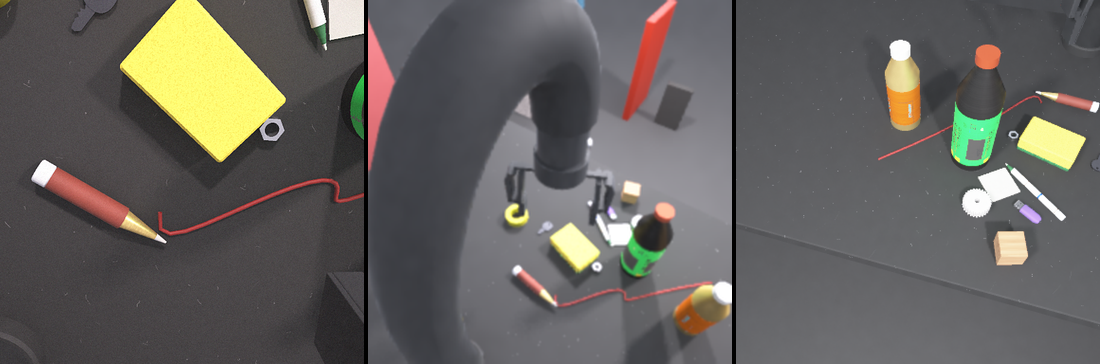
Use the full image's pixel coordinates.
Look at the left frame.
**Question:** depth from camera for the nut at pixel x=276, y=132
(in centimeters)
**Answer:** 28.0

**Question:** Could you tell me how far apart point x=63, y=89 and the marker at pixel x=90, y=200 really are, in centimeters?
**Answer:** 8.2

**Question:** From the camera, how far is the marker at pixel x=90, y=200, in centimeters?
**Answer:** 27.8

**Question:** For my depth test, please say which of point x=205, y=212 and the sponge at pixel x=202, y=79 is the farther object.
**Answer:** point x=205, y=212

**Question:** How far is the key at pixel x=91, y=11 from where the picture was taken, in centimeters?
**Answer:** 24.4

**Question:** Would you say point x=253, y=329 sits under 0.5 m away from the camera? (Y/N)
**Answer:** Y

